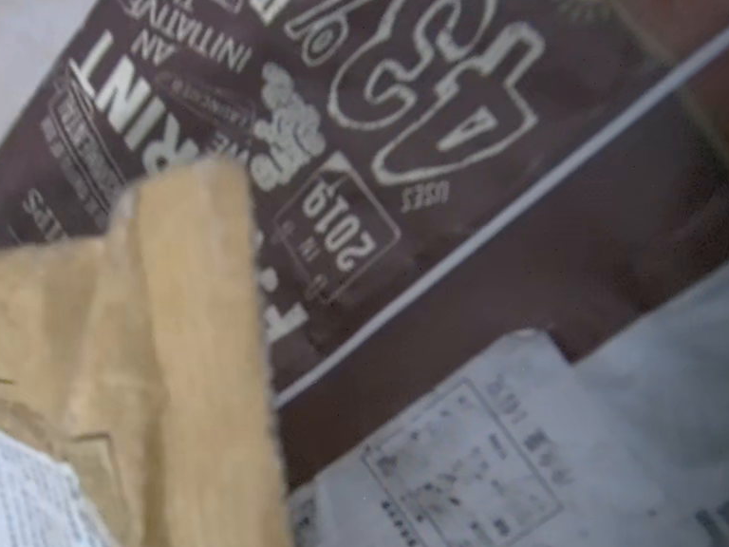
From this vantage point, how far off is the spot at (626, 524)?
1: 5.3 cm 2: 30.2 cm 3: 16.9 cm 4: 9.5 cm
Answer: 4
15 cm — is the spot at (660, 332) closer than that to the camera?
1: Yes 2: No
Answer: 1
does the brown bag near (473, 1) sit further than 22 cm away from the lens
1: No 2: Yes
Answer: 1
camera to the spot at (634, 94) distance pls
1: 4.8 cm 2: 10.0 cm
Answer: 2
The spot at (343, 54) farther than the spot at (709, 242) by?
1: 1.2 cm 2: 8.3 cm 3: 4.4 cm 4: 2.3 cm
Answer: 4
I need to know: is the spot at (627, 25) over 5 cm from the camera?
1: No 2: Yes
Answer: 2
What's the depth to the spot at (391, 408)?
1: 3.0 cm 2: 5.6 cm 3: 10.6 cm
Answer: 3
